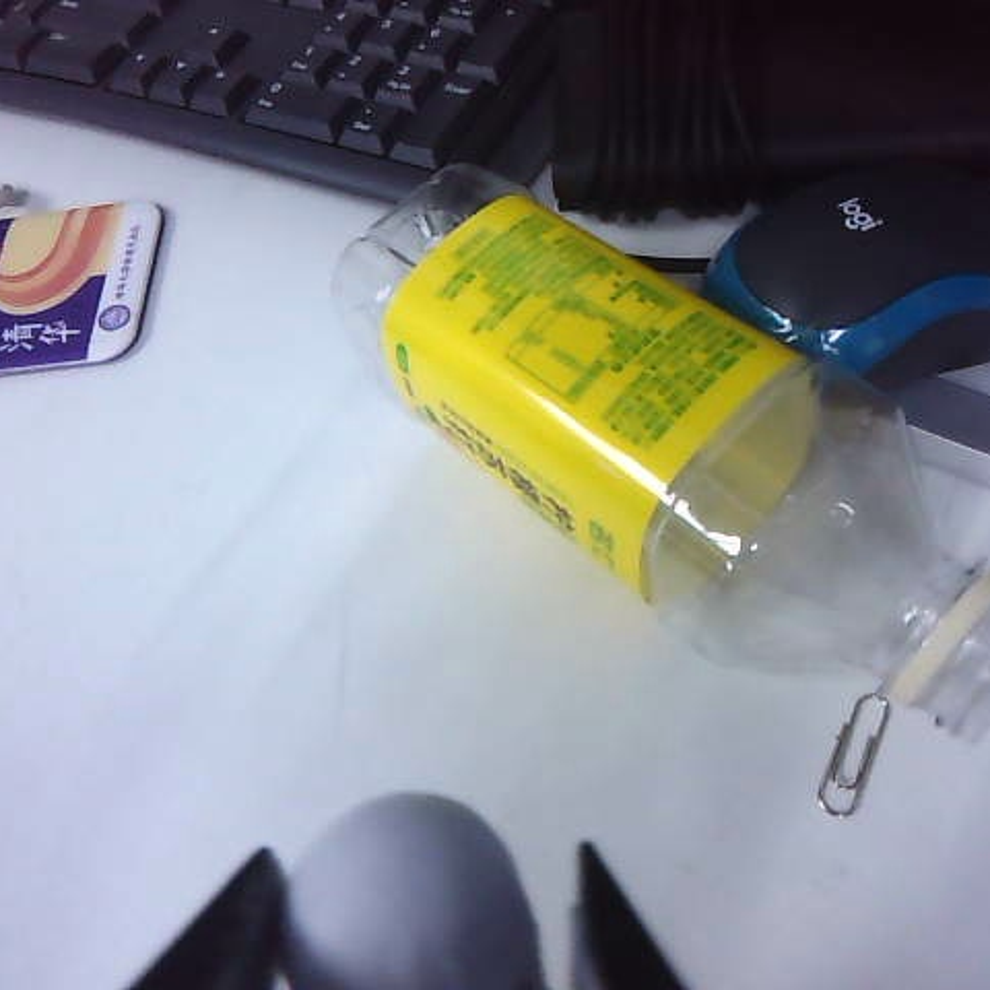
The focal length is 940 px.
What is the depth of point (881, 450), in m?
0.179
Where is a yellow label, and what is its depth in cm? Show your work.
Location: (566, 366)
Edges: (498, 474), (638, 265)
Apparent span = sqrt((638 - 498)**2 + (474 - 265)**2) = 252 px
Physical span ~ 5.7 cm
Distance = focal length * physical span / apparent span = 940 * 5.7 / 252 = 21.3 cm
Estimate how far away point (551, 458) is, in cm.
20.0
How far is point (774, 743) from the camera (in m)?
0.208
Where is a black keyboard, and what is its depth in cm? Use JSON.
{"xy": [347, 93], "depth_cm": 30.0}
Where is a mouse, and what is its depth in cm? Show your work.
Location: (906, 273)
Edges: (867, 169), (924, 376)
Apparent span = sqrt((924 - 867)**2 + (376 - 169)**2) = 215 px
Physical span ~ 5.2 cm
Distance = focal length * physical span / apparent span = 940 * 5.2 / 215 = 22.7 cm
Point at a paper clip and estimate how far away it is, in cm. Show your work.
Location: (846, 784)
Edges: (832, 815), (875, 693)
Apparent span = sqrt((875 - 832)**2 + (815 - 693)**2) = 129 px
Physical span ~ 2.8 cm
Distance = focal length * physical span / apparent span = 940 * 2.8 / 129 = 20.4 cm
